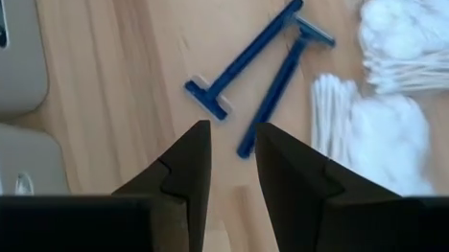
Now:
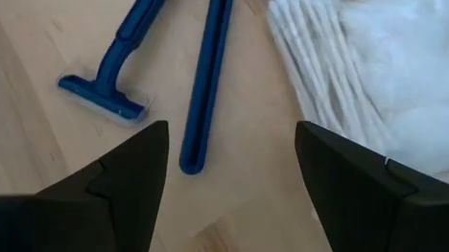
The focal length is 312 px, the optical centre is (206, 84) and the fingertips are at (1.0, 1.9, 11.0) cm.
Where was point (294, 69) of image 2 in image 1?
[315, 124]
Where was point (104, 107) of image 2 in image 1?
[206, 107]
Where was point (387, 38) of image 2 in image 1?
[368, 127]
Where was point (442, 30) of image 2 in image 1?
[399, 132]
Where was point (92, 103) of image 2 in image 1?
[200, 103]
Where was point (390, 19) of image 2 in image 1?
[375, 117]
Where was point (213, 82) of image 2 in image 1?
[269, 116]
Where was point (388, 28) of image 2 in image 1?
[371, 122]
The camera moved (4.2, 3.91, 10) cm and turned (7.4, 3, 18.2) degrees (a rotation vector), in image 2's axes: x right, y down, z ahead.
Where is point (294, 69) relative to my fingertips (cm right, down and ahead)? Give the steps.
Match in image 1: (315, 124)
Lens distortion: small
Without the rotation = (315, 124) rotated by (-7.4, -3, -18.2) degrees = (312, 130)
Shift in y = 130 - 69 = 61 px
Pixels from centre = 130 - 84 = 46 px
Depth = (focal length * move down - pixels from centre * move ahead) / shift = (312 * 3.91 - 46 * 10) / 61 = (1219.92 - 460) / 61 = 759.92 / 61 = 12.5 cm
Right of the camera = (x - centre x) * depth / focal length = (294 - 206) * 12.5 / 312 = 3.5 cm
Down from the camera = (y - centre y) * depth / focal length = (69 - 84) * 12.5 / 312 = -0.6 cm
Offset = (right, down, depth) - fingertips = (3.5, -0.6, 12.5) - (1.0, 1.9, 11.0) = (2.5, -2.5, 1.5) cm
Between the fingers? no
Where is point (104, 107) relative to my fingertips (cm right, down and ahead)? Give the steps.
Match in image 1: (206, 107)
Lens distortion: small
Without the rotation = (206, 107) rotated by (-7.4, -3, -18.2) degrees = (204, 149)
Shift in x = 204 - 104 = 100 px
Pixels from centre = 204 - 206 = -2 px
Depth = (focal length * move right - pixels from centre * move ahead) / shift = (312 * 4.2 - (-2) * 10) / 100 = (1310.4 - (-20)) / 100 = 1330.4 / 100 = 13.3 cm
Right of the camera = (x - centre x) * depth / focal length = (104 - 206) * 13.3 / 312 = -4.3 cm
Down from the camera = (y - centre y) * depth / focal length = (107 - 84) * 13.3 / 312 = 1.0 cm
Offset = (right, down, depth) - fingertips = (-4.3, 1.0, 13.3) - (1.0, 1.9, 11.0) = (-5.3, -0.9, 2.3) cm
Between the fingers? no
